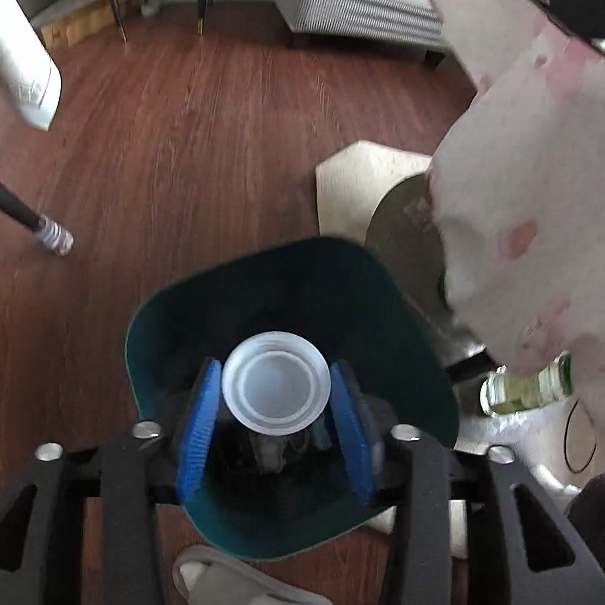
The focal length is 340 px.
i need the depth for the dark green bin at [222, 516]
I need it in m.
0.236 m
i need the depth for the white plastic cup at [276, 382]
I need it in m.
0.134 m
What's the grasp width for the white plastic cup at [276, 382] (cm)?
4.5 cm
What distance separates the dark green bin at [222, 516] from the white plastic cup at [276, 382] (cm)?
19.6 cm
